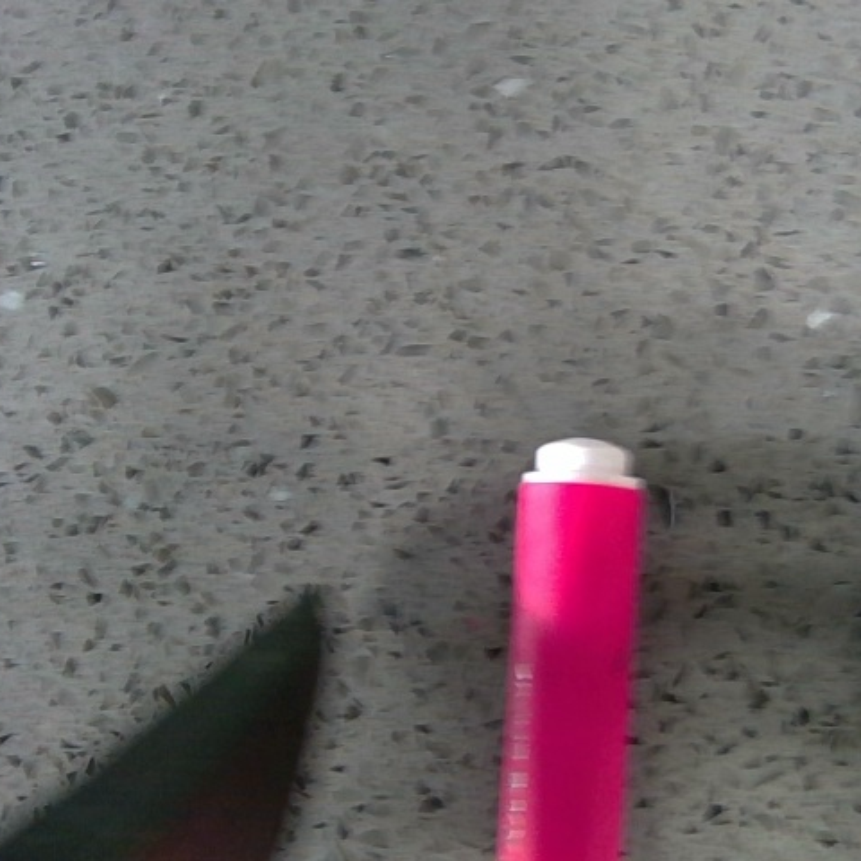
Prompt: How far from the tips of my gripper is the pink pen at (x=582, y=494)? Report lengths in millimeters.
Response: Close to 17 mm.

